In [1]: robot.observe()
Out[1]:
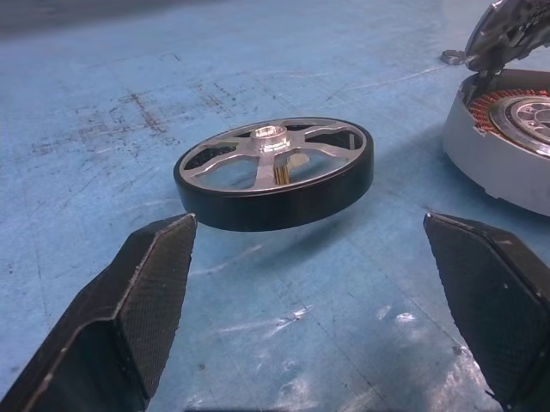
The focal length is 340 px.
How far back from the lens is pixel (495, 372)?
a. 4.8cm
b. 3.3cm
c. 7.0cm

c

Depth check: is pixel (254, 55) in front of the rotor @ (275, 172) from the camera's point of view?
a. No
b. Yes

a

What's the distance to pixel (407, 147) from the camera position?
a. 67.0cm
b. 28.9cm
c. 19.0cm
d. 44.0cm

c

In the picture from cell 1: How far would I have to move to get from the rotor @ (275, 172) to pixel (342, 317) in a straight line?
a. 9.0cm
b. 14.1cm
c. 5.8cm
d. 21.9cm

c

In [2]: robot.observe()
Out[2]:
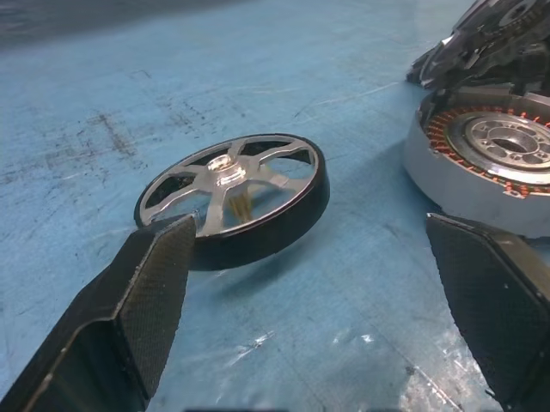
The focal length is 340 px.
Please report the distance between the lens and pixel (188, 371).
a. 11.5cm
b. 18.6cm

a

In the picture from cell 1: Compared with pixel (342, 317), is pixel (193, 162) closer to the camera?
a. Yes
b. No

b

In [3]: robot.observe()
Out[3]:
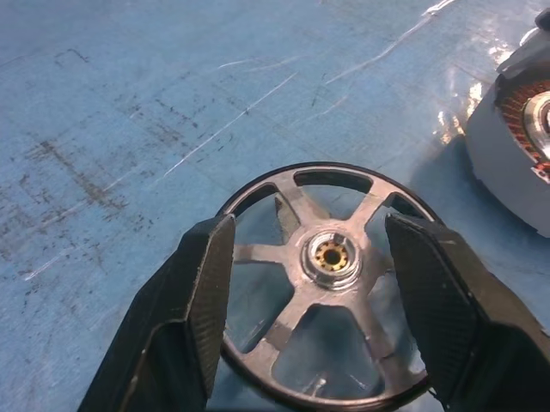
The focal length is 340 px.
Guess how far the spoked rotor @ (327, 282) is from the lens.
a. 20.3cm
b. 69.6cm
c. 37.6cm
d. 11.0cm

d

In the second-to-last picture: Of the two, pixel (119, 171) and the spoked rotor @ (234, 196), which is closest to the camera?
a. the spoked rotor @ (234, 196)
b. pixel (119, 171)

a

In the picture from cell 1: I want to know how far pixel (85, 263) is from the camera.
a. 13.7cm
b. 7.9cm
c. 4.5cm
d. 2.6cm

a

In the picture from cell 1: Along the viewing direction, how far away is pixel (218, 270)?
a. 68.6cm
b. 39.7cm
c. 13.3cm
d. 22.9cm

c

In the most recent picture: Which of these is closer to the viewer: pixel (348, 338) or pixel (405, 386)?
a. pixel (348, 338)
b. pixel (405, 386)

b

